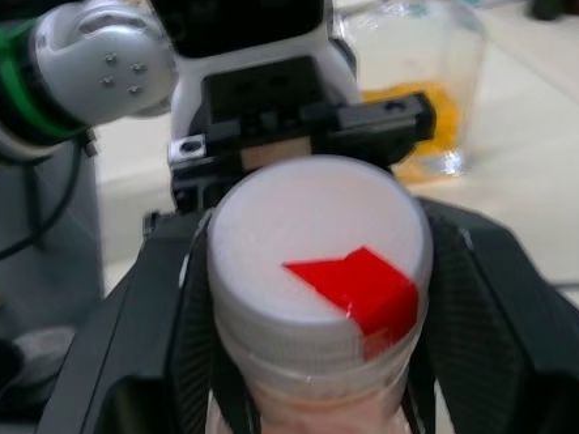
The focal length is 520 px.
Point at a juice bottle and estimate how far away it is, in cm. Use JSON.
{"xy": [319, 242], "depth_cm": 8.2}
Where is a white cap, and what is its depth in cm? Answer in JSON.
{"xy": [298, 212], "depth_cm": 8.8}
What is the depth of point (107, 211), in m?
0.373
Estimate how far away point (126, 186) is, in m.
0.391
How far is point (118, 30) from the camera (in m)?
0.206
